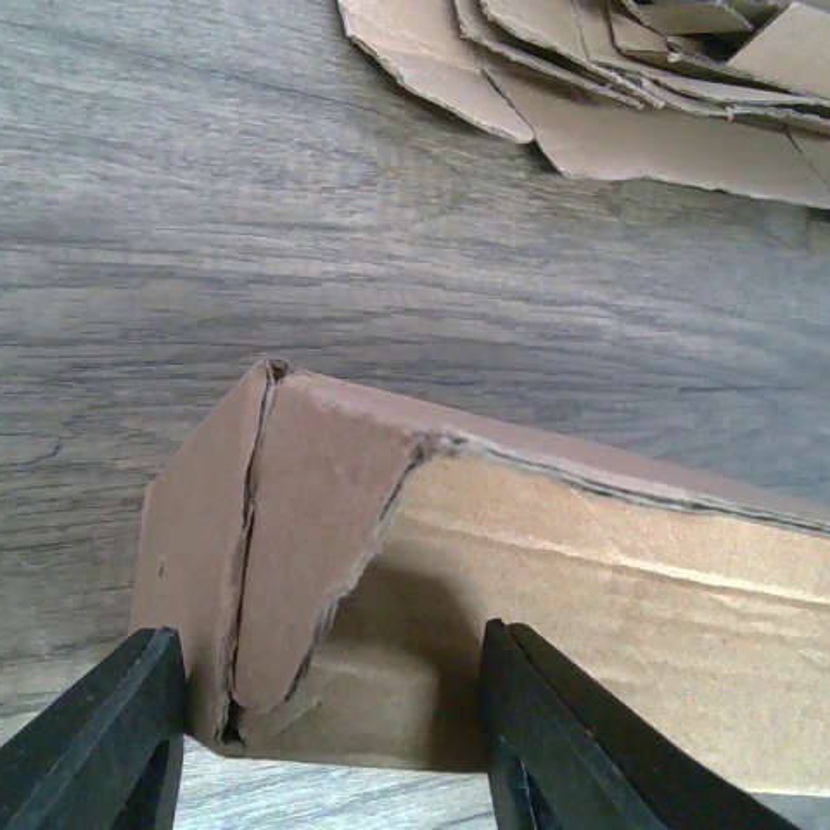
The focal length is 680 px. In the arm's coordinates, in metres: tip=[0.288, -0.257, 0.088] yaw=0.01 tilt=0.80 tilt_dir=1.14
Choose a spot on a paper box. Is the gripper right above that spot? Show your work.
Paper box: at (339, 531)
Going straight down, the gripper lands at: (332, 667)
Offset right in the image ≈ -0.008 m
Offset up in the image ≈ 0.016 m
Image right, in the arm's axes = (cos(yaw), sin(yaw)) = (cos(0.01), sin(0.01)) = (1.000, 0.010)
Image up, in the arm's axes = (-sin(yaw), cos(yaw)) = (-0.010, 1.000)
Move = offset right * image right + offset up * image up = -0.008 * (1.000, 0.010) + 0.016 * (-0.010, 1.000) = (-0.008, 0.016) m
Target = tip + move = (0.288, -0.257) + (-0.008, 0.016) = (0.280, -0.241) m
Distance to move = sqrt((-0.008)^2 + 0.016^2) = 0.018 m
Lined up (within 0.02 m)? 0.018 < 0.02, so yes
